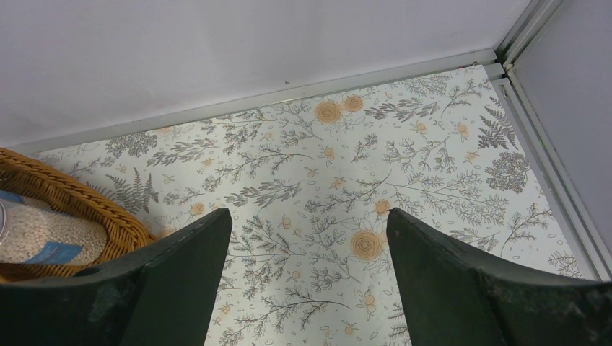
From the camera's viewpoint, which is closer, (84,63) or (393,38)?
(84,63)

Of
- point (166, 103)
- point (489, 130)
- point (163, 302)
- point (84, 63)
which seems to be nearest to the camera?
point (163, 302)

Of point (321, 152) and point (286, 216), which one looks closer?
point (286, 216)

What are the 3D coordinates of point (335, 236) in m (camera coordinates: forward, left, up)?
(0.405, -0.035, -0.078)

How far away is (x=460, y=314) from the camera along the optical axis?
76 millimetres

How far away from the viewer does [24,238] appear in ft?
0.995

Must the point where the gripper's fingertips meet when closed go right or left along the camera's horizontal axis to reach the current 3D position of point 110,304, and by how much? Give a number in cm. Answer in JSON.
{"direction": "left", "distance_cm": 3.9}

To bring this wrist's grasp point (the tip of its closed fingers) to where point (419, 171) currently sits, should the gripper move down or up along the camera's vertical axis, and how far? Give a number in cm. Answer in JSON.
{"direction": "up", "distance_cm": 2.6}

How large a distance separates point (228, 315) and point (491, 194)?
14.64 inches

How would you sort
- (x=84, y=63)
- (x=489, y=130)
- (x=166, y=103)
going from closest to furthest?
(x=84, y=63), (x=489, y=130), (x=166, y=103)

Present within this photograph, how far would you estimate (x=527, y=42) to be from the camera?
468mm

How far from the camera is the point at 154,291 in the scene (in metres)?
0.078

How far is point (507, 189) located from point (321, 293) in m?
0.281

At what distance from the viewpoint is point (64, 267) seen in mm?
407

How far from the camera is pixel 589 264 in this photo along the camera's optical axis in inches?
15.53

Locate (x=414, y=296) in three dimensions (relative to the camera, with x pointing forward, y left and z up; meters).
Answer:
(0.110, -0.037, -0.043)

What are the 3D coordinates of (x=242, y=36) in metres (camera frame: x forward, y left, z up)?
(0.389, 0.083, 0.176)

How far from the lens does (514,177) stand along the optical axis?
41.6 centimetres

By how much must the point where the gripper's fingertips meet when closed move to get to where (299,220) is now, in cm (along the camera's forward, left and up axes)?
(26.7, 1.2, -4.1)

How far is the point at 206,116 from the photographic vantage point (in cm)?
48.6

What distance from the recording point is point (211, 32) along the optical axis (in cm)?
37.3

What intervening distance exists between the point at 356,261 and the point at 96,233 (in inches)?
13.13

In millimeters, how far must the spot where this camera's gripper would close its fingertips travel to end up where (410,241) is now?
52

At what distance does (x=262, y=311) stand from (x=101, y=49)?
36.8 centimetres

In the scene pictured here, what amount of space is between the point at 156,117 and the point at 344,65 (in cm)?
30.8

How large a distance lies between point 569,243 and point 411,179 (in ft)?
0.674

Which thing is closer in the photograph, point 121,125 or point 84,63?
point 84,63
